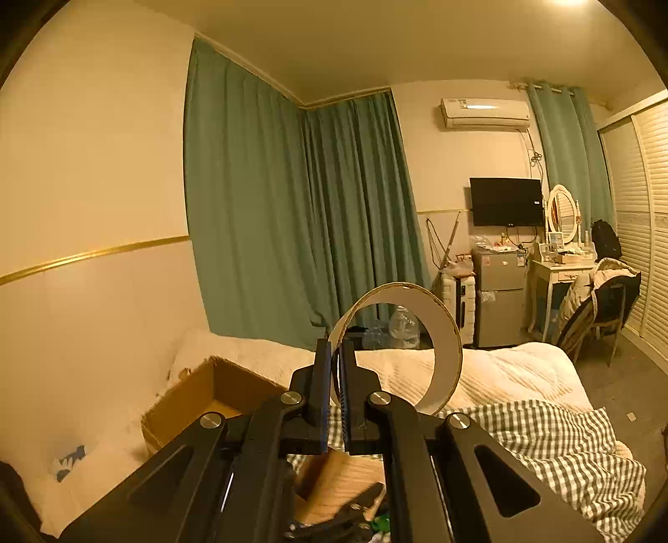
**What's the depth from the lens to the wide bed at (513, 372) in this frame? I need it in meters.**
0.536

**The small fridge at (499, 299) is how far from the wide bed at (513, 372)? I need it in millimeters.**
1485

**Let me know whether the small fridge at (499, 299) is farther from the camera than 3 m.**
no

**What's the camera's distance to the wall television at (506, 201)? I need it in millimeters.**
1848

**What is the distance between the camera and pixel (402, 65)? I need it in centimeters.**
162.4

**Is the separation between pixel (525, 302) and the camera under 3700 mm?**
yes

